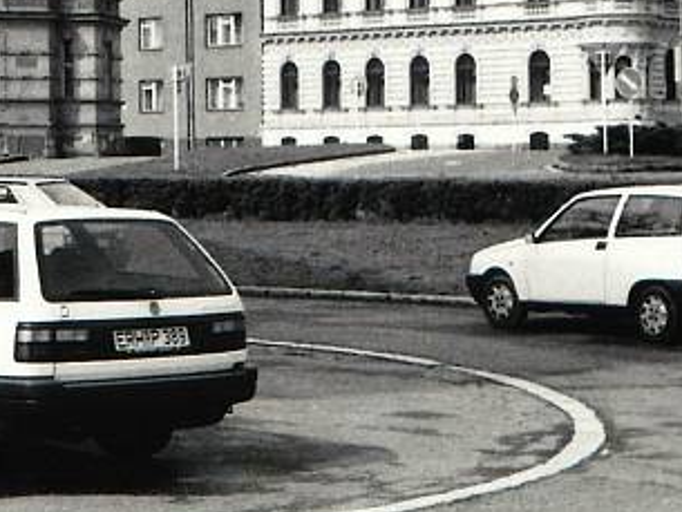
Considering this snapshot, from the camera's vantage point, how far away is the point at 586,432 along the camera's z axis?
13473 millimetres

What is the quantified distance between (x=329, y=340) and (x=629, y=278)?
10.5 feet

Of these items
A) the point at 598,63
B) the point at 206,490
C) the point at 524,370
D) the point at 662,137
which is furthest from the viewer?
the point at 598,63

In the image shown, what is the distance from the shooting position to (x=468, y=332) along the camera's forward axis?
2114cm

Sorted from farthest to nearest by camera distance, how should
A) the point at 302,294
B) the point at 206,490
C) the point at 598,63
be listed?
the point at 598,63, the point at 302,294, the point at 206,490

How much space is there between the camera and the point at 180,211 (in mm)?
35669

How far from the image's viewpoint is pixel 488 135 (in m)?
76.9

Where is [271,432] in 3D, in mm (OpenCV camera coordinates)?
(-489, 1241, 13519)

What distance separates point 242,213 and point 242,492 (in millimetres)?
24351

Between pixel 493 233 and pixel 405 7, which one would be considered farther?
pixel 405 7

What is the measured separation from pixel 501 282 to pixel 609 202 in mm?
1591

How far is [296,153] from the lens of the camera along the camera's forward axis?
57781 mm

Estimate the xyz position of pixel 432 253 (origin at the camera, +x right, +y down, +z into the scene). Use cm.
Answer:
(139, -4, 2897)

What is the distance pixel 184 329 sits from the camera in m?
11.3

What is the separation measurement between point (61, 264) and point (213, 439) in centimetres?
256

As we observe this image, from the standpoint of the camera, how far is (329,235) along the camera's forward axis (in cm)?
3192

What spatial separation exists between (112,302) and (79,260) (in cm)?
34

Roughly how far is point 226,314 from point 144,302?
2.07 ft

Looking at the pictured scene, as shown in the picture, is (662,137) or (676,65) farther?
(676,65)

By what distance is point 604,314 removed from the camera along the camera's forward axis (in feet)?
67.1

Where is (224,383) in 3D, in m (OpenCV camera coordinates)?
(-0.70, 0.76, 11.47)

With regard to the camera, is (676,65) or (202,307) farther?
(676,65)

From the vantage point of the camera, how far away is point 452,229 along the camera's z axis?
3251 cm
